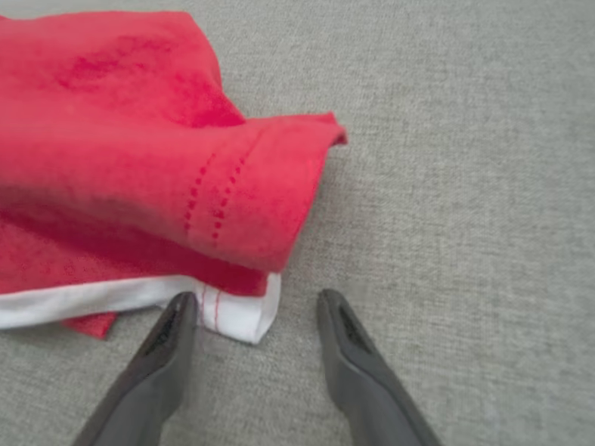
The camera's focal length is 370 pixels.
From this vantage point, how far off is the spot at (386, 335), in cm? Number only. 9.3
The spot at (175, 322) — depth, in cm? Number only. 8.8
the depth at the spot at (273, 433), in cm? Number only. 8.0
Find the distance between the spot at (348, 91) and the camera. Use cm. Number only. 15.7
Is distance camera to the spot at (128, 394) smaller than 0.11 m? yes
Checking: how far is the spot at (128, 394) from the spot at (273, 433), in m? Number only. 0.034
